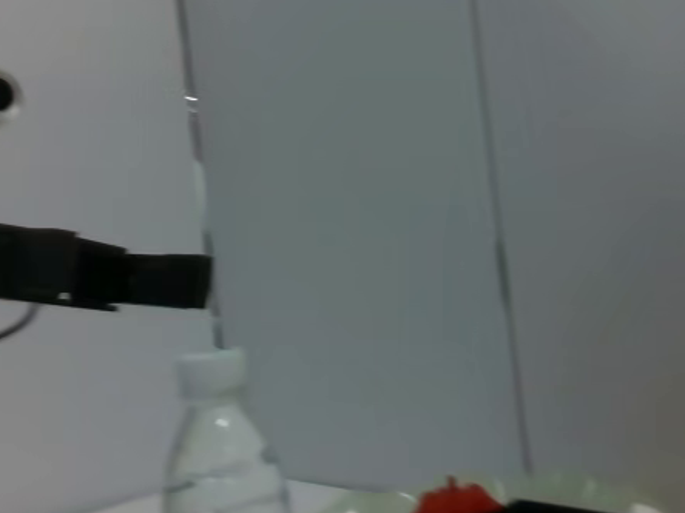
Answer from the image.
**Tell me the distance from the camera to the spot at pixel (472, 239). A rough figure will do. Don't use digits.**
Seven hundred thirty-five millimetres

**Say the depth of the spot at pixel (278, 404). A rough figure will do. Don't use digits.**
Nine hundred fifty-four millimetres

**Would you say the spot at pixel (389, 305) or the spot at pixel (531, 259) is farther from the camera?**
The spot at pixel (389, 305)

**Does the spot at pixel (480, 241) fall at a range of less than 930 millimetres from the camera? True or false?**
True

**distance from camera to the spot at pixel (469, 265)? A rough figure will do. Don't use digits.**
Seven hundred thirty-nine millimetres

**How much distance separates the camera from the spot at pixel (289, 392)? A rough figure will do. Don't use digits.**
Nine hundred thirty-eight millimetres

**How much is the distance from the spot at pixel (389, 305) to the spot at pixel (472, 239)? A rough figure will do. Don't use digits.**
One hundred sixteen millimetres

